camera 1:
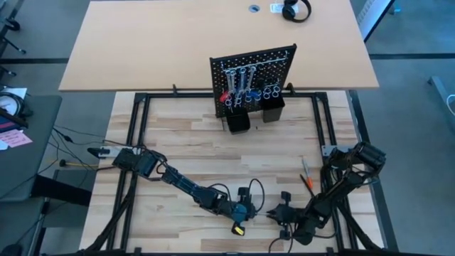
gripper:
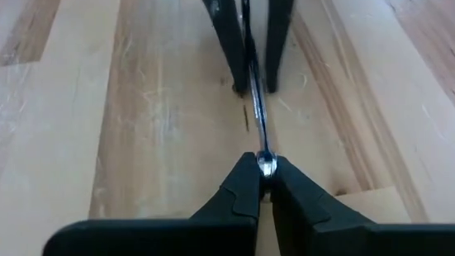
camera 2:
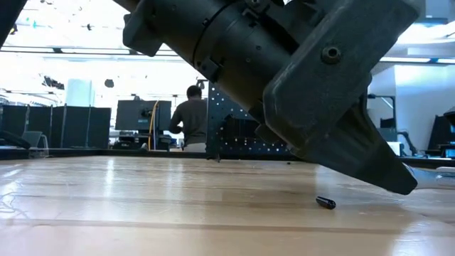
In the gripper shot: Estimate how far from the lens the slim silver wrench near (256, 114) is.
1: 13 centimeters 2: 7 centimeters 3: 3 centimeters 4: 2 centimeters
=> 1: 13 centimeters
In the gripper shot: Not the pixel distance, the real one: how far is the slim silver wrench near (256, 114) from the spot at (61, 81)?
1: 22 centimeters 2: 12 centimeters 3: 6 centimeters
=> 2: 12 centimeters
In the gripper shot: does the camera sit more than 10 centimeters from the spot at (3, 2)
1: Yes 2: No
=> 1: Yes
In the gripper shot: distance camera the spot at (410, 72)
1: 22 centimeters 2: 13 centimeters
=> 2: 13 centimeters
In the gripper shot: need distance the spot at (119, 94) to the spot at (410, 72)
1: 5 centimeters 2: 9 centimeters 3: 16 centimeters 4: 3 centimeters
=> 3: 16 centimeters
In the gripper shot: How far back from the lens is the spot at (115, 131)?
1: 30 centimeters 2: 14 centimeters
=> 2: 14 centimeters
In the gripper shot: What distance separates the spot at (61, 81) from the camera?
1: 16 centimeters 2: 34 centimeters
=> 1: 16 centimeters
